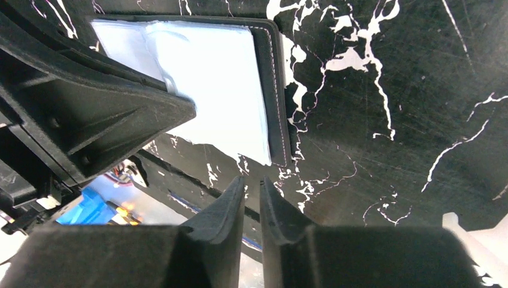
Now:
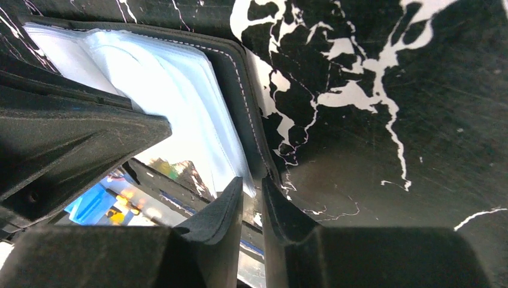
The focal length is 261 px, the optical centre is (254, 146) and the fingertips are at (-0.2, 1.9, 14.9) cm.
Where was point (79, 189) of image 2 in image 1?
[122, 155]
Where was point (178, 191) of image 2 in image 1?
[188, 189]
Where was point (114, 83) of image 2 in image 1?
[160, 63]
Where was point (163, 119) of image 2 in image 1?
[191, 101]
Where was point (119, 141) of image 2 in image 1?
[155, 118]
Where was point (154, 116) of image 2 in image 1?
[184, 98]
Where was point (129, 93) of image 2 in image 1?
[170, 76]
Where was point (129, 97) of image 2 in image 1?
[166, 79]
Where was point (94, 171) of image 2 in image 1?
[133, 143]
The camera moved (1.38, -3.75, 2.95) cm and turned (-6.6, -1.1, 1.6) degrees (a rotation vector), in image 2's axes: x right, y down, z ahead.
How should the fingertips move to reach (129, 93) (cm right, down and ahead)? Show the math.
Match in image 1: (170, 76)
Lens distortion: small
With the camera's turn undone = (170, 76) rotated by (6.6, 1.1, -1.6) degrees = (170, 46)
Shift in y = 46 − 93 = -47 px
Pixels from centre = 46 − 146 = -100 px
Depth = (focal length × move down − pixels from centre × move ahead) ÷ shift = (261 × (-3.75) − (-100) × 2.95) ÷ (-47) = (-978.75 − (-295)) ÷ (-47) = -683.75 ÷ (-47) = 14.5 cm
Right of the camera = (x − centre x) × depth ÷ focal length = (129 − 254) × 14.5 ÷ 261 = -6.9 cm
Down from the camera = (y − centre y) × depth ÷ focal length = (93 − 146) × 14.5 ÷ 261 = -2.9 cm
From the fingertips = (right, down, depth) − fingertips = (-6.9, -2.9, 14.5) − (-0.2, 1.9, 14.9) = (-6.7, -4.8, -0.4) cm
Would the fingertips close on that exact spot? no
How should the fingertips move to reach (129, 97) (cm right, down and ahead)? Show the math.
Match in image 1: (166, 79)
Lens distortion: small
With the camera's turn undone = (166, 79) rotated by (6.6, 1.1, -1.6) degrees = (166, 49)
Shift in y = 49 − 97 = -48 px
Pixels from centre = 49 − 146 = -97 px
Depth = (focal length × move down − pixels from centre × move ahead) ÷ shift = (261 × (-3.75) − (-97) × 2.95) ÷ (-48) = (-978.75 − (-286.15)) ÷ (-48) = -692.6 ÷ (-48) = 14.4 cm
Right of the camera = (x − centre x) × depth ÷ focal length = (129 − 254) × 14.4 ÷ 261 = -6.9 cm
Down from the camera = (y − centre y) × depth ÷ focal length = (97 − 146) × 14.4 ÷ 261 = -2.7 cm
From the fingertips = (right, down, depth) − fingertips = (-6.9, -2.7, 14.4) − (-0.2, 1.9, 14.9) = (-6.7, -4.6, -0.5) cm
Would the fingertips close on that exact spot? no
